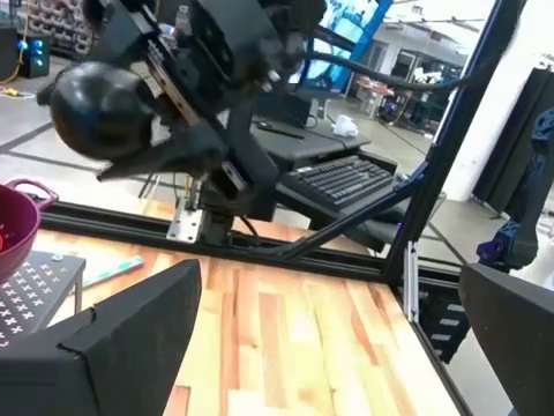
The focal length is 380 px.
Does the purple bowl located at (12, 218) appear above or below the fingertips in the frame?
Above.
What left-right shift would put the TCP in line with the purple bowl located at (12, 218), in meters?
Left: 0.253 m.
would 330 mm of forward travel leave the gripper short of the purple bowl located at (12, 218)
Nope.
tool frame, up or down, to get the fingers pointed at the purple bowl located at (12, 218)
Down.
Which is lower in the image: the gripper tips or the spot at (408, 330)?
The spot at (408, 330).
